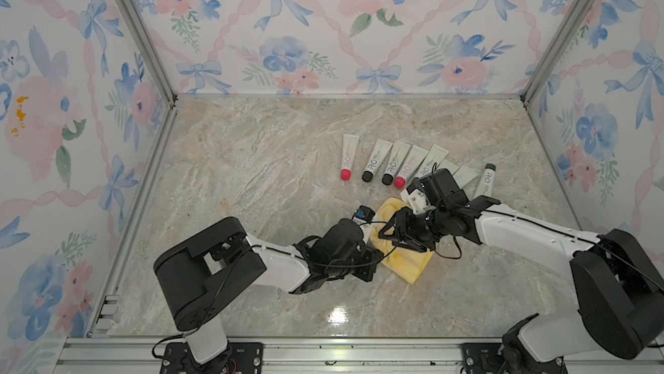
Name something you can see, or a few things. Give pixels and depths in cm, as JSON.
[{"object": "black cap toothpaste tube", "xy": [399, 150], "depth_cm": 108.5}, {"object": "aluminium front rail", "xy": [430, 369], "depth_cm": 77.2}]
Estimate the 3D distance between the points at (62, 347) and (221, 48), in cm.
81.6
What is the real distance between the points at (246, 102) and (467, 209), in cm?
79.2
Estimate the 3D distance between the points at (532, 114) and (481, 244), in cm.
77.8
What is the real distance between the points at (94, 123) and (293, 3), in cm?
57.6
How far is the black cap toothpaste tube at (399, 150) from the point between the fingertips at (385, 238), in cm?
30.1
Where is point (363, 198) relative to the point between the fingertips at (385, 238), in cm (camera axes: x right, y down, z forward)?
-4.0, -7.1, 13.2
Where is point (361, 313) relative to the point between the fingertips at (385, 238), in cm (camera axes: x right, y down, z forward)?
-6.0, 15.0, -4.7
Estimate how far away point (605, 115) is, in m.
0.932
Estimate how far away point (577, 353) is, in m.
0.544
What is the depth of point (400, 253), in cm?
86.8
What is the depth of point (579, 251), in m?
0.481
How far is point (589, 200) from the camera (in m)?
0.986
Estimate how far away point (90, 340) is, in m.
0.823
